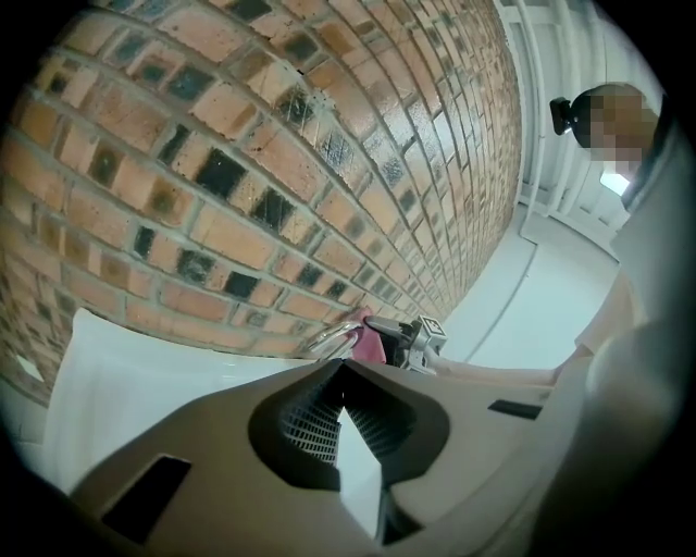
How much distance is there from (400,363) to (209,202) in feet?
1.317

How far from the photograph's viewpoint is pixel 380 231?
32.7cm

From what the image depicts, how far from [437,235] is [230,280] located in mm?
540

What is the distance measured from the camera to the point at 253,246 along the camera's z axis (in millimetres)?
214

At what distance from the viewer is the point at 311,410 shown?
2.75 inches

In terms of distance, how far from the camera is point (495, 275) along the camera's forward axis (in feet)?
4.173

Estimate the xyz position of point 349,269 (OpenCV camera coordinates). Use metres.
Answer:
(0.006, -0.012, 0.341)

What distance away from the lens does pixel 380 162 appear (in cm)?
24.1

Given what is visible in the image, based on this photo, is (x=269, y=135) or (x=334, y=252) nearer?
(x=269, y=135)

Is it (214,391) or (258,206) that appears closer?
(258,206)

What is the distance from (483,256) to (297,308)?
4.565ft

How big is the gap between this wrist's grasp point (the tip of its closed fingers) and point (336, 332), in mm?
171

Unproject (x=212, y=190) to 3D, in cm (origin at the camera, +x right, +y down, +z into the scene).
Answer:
(-15.8, -9.9, 14.9)

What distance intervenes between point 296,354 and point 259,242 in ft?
1.063

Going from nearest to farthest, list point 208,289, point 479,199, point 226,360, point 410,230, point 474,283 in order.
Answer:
point 208,289 → point 226,360 → point 410,230 → point 479,199 → point 474,283

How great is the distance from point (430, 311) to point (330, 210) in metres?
0.874

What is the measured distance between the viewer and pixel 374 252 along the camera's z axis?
35.4 cm

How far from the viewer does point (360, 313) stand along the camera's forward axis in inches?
15.08

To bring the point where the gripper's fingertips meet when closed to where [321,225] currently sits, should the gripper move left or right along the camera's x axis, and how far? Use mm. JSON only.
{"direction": "left", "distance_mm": 48}

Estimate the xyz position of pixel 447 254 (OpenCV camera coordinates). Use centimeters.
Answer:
(39.8, -8.4, 58.6)

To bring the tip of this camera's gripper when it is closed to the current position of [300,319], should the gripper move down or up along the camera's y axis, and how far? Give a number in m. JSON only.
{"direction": "down", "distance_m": 0.043}

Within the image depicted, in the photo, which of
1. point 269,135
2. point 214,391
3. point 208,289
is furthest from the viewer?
point 214,391

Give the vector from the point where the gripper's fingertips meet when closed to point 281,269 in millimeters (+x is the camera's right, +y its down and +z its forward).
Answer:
(-115, -63, 147)

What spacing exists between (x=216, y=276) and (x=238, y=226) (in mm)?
83

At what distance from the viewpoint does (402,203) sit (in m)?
0.319

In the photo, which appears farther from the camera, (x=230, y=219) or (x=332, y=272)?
(x=332, y=272)

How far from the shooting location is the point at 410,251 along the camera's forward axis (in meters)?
0.428
